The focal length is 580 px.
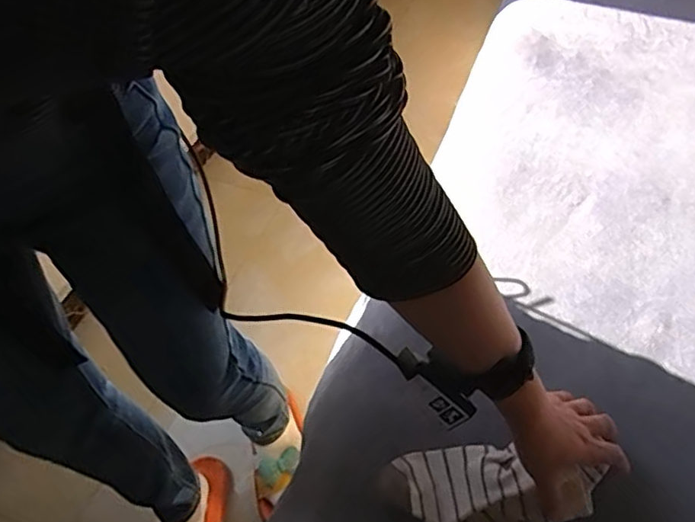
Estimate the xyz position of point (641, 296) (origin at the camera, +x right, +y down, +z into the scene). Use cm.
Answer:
(36.6, 4.5, 67.9)

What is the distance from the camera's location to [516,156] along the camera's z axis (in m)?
0.841

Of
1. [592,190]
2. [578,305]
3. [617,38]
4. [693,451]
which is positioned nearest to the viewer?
[693,451]

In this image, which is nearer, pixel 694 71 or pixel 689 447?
pixel 689 447

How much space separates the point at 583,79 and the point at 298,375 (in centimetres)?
80.2

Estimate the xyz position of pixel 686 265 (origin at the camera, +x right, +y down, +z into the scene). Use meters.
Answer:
(0.441, 0.007, 0.698)

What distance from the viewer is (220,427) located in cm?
133.3

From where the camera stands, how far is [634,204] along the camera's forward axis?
763 mm

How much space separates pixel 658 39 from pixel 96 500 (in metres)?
1.368

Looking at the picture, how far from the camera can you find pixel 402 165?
31.1cm

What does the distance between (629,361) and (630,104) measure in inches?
18.59

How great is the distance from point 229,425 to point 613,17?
1.165 meters

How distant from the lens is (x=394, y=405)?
63.8 cm

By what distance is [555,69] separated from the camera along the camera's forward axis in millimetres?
955

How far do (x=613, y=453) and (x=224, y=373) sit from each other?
0.439 m

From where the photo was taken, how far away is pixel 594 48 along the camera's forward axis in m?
0.975

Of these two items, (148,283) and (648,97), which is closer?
(148,283)

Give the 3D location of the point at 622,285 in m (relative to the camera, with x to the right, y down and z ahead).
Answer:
(0.349, 0.031, 0.693)

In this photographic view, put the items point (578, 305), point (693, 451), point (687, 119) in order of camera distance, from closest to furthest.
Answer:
1. point (693, 451)
2. point (578, 305)
3. point (687, 119)

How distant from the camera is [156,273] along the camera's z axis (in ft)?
2.009

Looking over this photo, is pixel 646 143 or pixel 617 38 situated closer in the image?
pixel 646 143

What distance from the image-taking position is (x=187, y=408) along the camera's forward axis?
73.1 cm

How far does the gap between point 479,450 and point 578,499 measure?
0.104 metres
